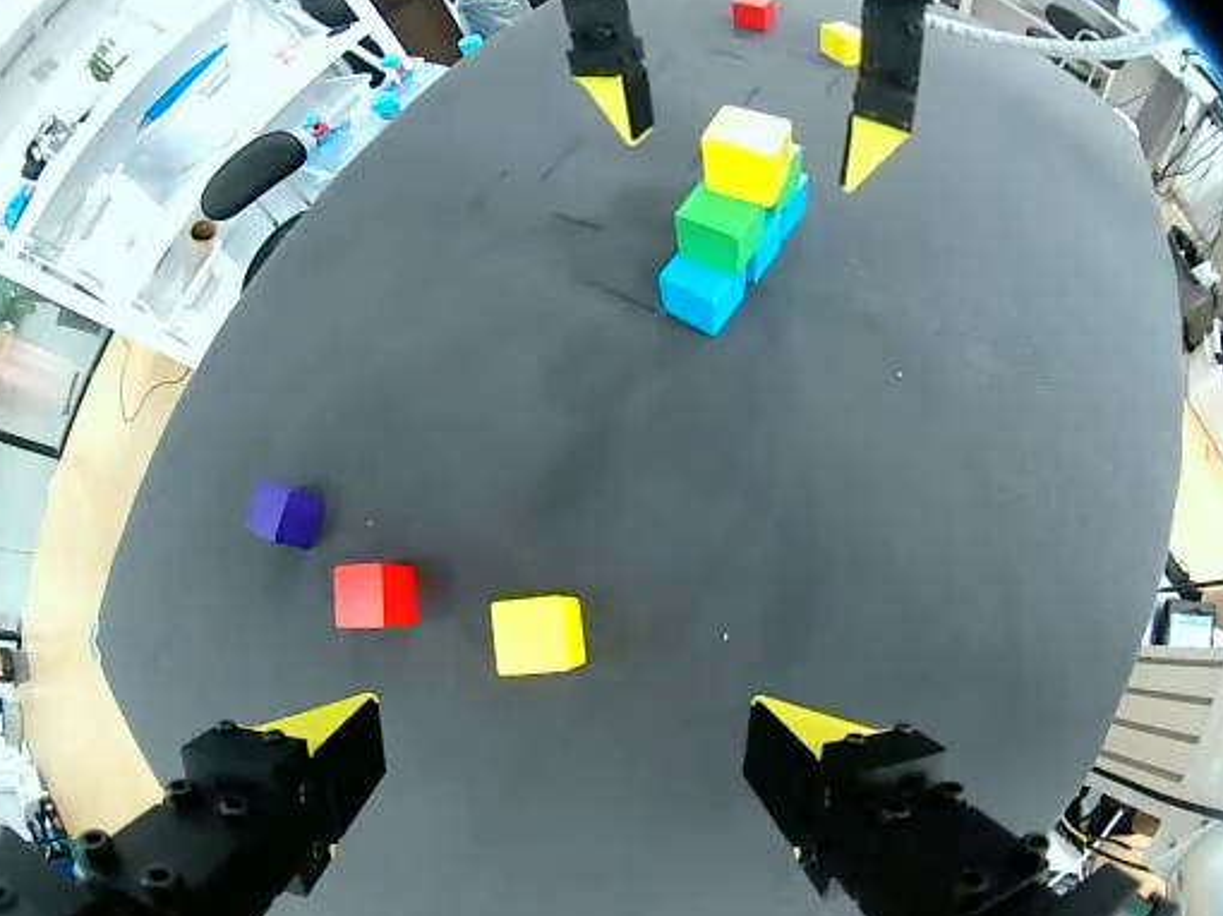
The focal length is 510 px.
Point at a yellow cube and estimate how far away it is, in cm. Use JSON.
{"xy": [540, 629], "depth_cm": 19.3}
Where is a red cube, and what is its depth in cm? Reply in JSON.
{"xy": [375, 593], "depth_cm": 21.8}
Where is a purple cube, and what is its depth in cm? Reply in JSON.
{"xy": [284, 514], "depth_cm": 24.5}
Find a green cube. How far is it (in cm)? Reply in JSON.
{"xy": [715, 226], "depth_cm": 17.4}
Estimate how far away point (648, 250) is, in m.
0.244
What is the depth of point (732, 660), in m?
0.199
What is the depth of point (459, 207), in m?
0.287
